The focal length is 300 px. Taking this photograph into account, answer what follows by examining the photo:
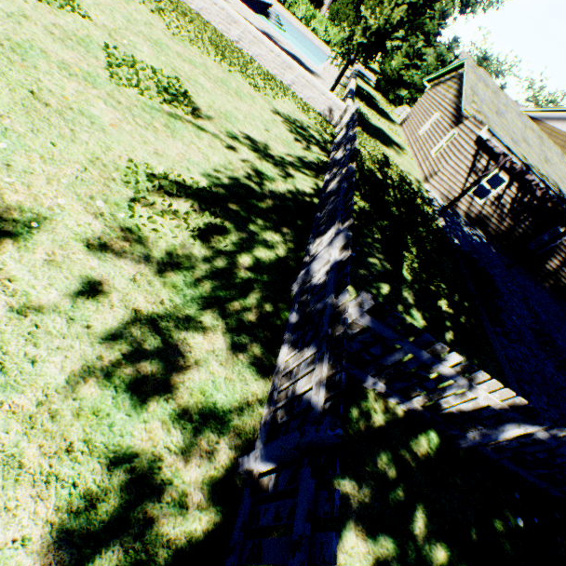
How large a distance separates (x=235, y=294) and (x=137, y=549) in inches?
99.6

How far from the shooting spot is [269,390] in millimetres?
3189

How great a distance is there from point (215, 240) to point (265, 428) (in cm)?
264

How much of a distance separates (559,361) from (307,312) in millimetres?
11606

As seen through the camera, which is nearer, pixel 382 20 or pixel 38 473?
pixel 38 473

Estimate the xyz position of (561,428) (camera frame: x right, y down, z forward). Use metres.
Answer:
(3.57, 1.87, 3.81)

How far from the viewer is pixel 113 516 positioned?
202cm

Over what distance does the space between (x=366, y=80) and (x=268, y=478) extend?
1810 inches

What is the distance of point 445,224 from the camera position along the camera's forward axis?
43.5ft

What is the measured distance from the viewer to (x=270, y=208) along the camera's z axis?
5705mm

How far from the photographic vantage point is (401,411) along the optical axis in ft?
14.1

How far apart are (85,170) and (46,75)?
2.06 metres

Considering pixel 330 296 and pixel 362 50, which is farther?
pixel 362 50

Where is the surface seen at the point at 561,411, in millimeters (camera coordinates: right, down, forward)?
(7170, 3297, 7669)

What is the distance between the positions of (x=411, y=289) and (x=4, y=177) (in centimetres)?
720

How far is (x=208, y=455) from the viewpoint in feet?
8.42

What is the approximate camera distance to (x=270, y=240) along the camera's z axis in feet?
16.6

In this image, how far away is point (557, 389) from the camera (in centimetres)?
843

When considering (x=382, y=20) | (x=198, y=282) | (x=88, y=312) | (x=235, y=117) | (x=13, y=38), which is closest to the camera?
(x=88, y=312)

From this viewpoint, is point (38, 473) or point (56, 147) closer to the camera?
point (38, 473)

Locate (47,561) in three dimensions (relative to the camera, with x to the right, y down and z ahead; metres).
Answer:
(-1.40, 1.67, 1.75)

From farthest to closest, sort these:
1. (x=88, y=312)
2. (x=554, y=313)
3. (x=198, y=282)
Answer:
(x=554, y=313)
(x=198, y=282)
(x=88, y=312)

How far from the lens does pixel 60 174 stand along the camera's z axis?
3.49 meters
